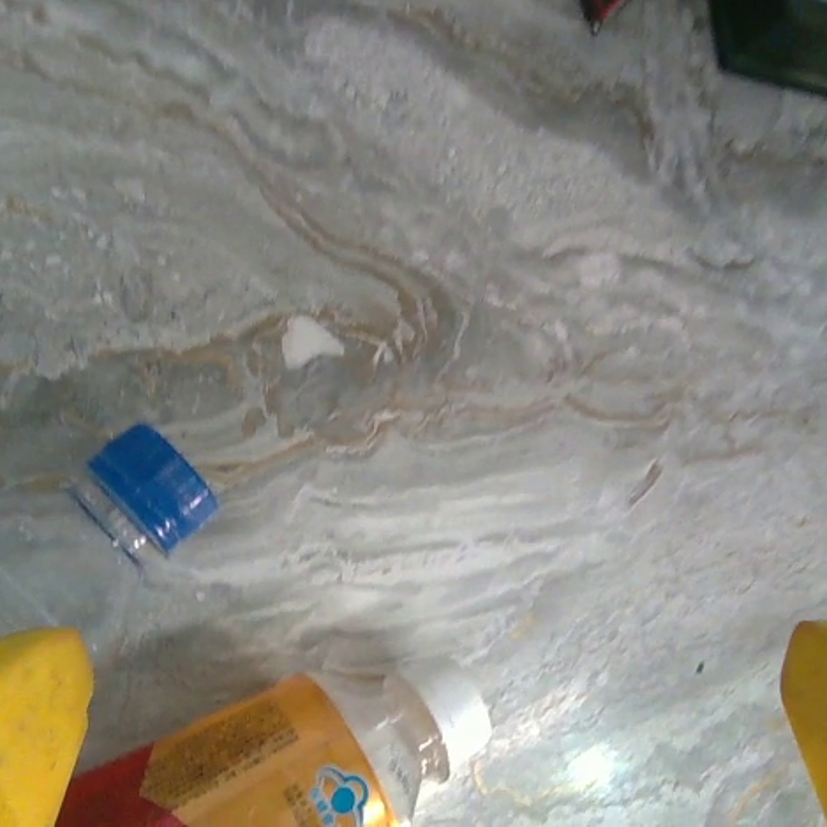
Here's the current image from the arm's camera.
- Relative to the hand, does the orange bottle at [274, 774] fall on the left or right?
- left
- Forward distance along the tool axis, fingertips to the orange bottle at [274, 774] (metres)?
- approximately 0.038 metres
- How much up or down, in gripper terms, separates the jaws' aim from the orange bottle at [274, 774] (metres)?
- down by 0.075 metres
